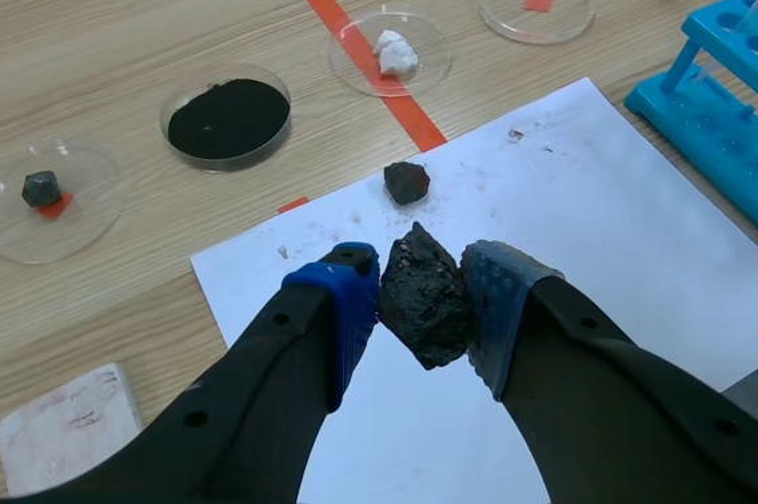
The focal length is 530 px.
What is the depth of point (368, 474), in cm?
25.0
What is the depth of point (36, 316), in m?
0.293
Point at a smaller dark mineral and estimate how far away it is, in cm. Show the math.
Position in the image: (406, 180)
Edge pixels: (387, 191), (425, 172)
Span in pixels = sqrt((425 - 387)^2 + (191 - 172)^2) = 42 px
Real span ≈ 2.6 cm
Depth = focal length * real span / span in pixels = 530 * 2.6 / 42 = 32.8 cm
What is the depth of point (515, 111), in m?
0.357
